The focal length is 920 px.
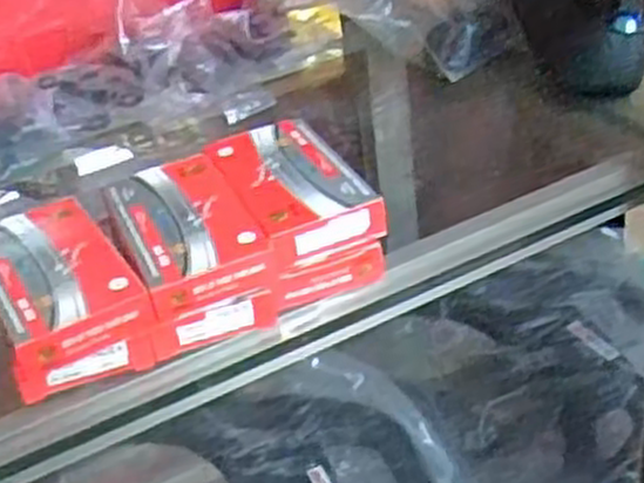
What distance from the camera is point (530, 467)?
0.69m

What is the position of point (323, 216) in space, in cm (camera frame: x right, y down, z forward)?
(0.1, -1.1, 41.0)

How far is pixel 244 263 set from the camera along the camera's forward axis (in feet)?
1.31

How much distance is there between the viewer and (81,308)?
38.0 cm

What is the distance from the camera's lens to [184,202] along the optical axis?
0.44 meters

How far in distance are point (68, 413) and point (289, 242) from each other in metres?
0.12

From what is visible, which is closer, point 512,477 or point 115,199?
point 115,199

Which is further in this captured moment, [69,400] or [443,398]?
[443,398]

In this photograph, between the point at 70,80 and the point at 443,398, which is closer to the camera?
the point at 70,80

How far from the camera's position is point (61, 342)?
1.222 ft

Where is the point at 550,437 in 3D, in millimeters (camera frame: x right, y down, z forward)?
(177, 152, 703)

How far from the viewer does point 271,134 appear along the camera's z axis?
1.562 feet

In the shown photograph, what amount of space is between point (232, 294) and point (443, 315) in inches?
17.57

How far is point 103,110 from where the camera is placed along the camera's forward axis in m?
0.59

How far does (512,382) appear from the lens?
77.2 cm

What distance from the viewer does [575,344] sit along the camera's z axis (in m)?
0.76

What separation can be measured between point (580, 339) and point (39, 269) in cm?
49.5

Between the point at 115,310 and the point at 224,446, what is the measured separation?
0.36 metres

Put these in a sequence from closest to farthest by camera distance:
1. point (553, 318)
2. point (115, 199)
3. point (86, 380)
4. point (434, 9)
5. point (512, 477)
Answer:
1. point (86, 380)
2. point (115, 199)
3. point (434, 9)
4. point (512, 477)
5. point (553, 318)

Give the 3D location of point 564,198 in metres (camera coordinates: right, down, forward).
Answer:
(0.129, -0.023, 0.481)

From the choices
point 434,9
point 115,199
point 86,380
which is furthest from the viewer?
point 434,9

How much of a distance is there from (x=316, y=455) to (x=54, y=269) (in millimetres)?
352

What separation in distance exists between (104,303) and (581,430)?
17.44 inches
